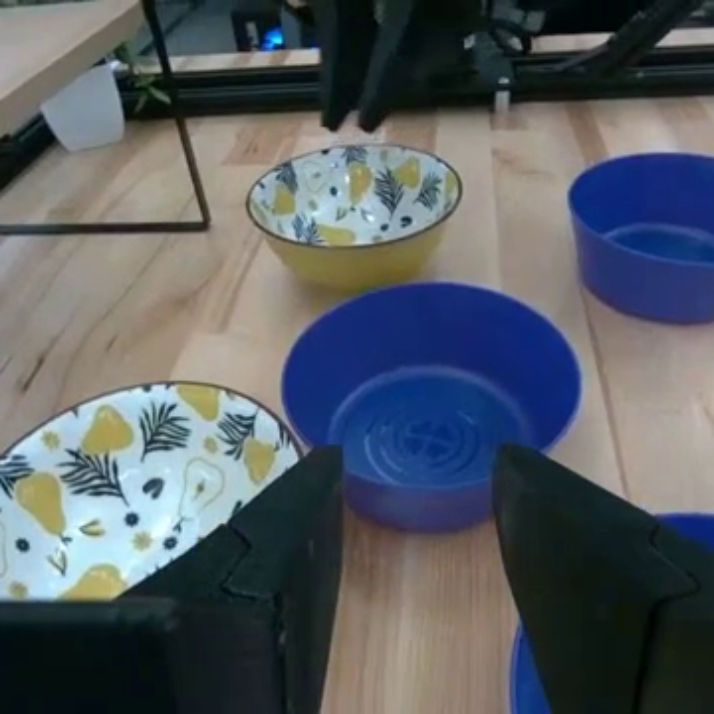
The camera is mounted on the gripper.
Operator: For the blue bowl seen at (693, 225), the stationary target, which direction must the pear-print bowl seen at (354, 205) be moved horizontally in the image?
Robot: right
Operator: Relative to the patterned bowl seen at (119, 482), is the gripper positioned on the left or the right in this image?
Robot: right
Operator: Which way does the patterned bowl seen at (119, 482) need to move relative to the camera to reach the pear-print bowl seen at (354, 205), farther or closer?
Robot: farther
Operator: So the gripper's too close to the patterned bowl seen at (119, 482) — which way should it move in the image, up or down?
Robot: up
